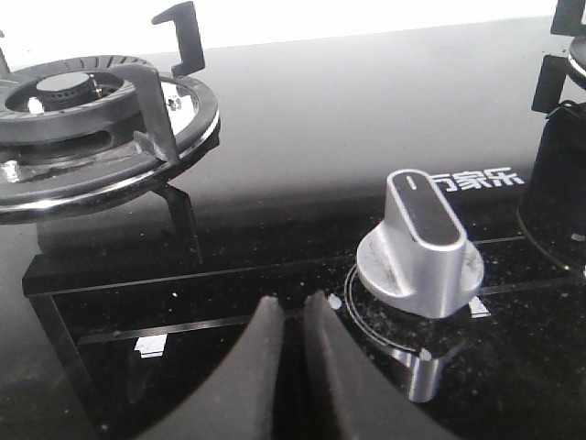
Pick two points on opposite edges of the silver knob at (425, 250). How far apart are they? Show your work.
Real size ≈ 3.8 cm
Edges: (401, 309), (446, 201)
Size in pixels = √((446 - 401)² + (309 - 201)²) = 117 px
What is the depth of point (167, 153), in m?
0.249
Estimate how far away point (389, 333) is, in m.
0.152
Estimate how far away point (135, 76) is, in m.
0.215
